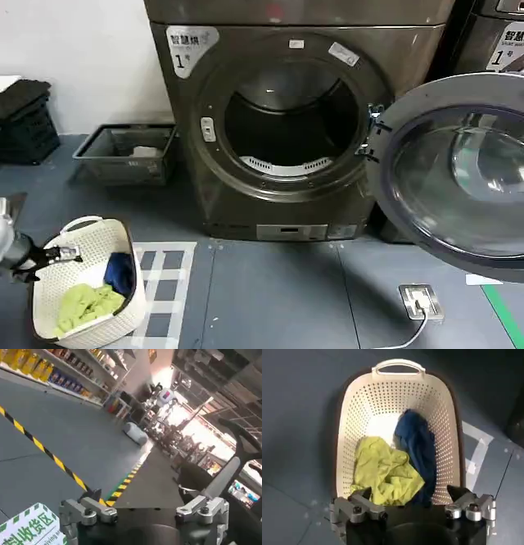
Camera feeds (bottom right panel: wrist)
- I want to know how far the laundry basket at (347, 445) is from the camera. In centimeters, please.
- 51.6 centimeters
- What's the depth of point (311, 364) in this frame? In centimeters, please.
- 75.9 centimeters
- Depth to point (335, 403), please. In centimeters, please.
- 71.3 centimeters
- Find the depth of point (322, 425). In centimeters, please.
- 69.2 centimeters
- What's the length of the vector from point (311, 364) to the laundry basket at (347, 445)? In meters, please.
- 0.469 meters
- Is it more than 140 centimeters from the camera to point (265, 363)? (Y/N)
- N
